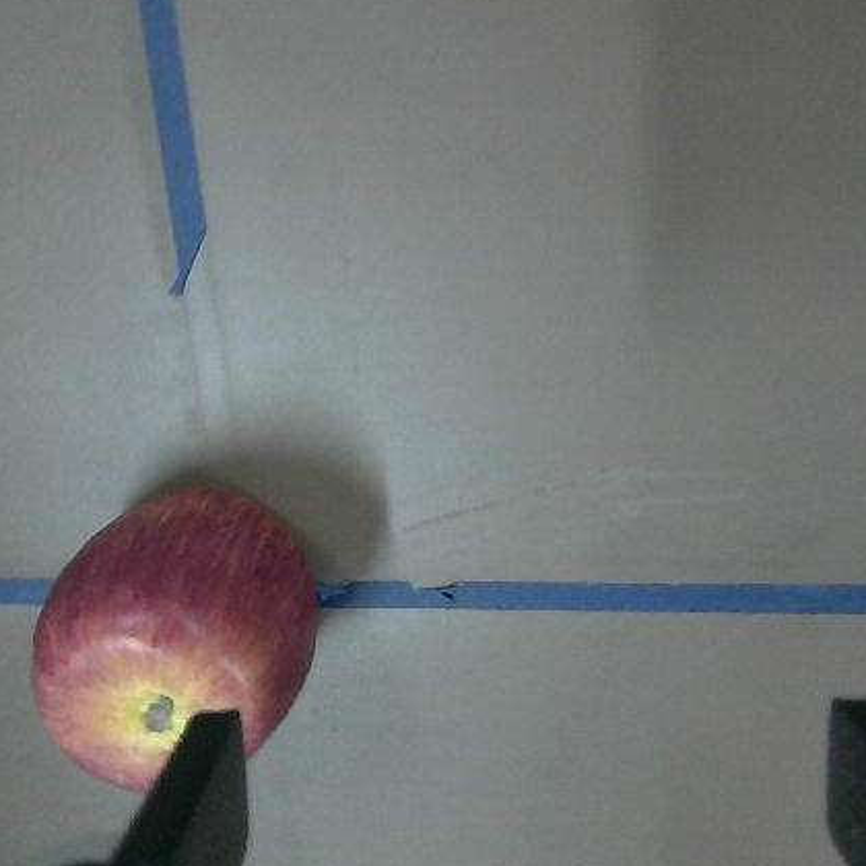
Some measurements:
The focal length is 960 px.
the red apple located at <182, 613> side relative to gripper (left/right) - Left
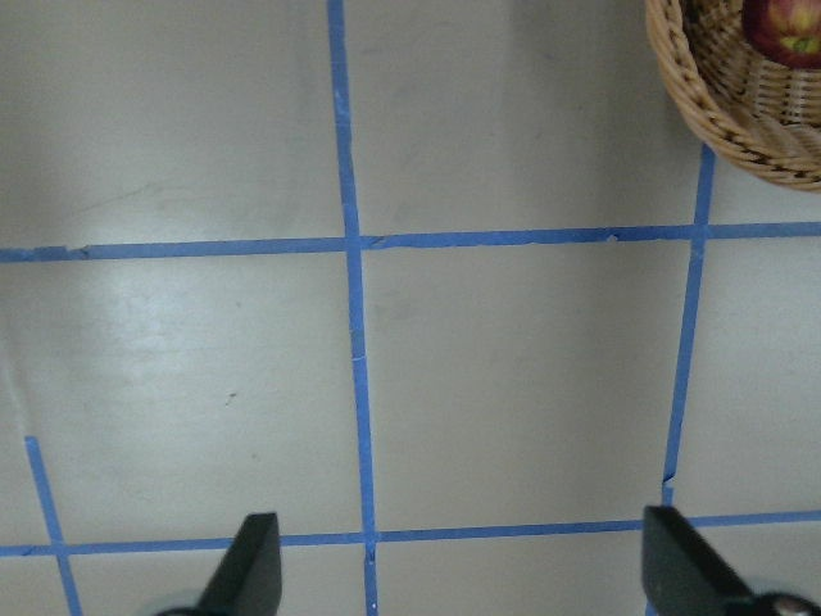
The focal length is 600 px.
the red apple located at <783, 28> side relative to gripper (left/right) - Right
